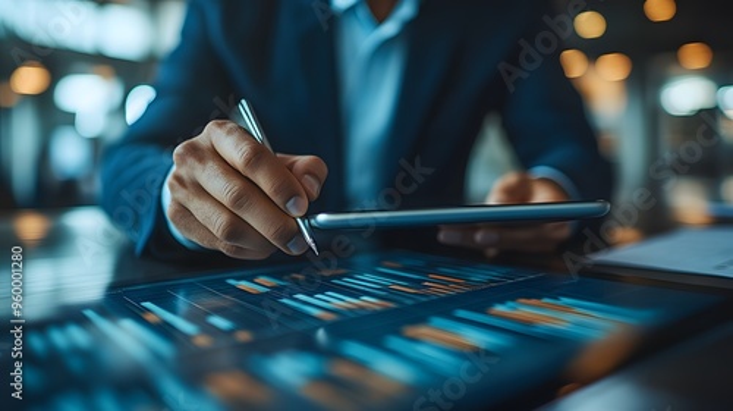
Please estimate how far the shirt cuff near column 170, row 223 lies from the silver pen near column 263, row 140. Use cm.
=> That's roughly 12.2 centimeters.
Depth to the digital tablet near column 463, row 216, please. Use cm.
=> Roughly 60.8 centimeters from the viewpoint.
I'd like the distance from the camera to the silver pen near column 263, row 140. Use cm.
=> Depth: 59.7 centimeters.
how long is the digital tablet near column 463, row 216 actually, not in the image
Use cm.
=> I'd guess 22.9 centimeters.
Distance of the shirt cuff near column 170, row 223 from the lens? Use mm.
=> I'd say 657 millimeters.
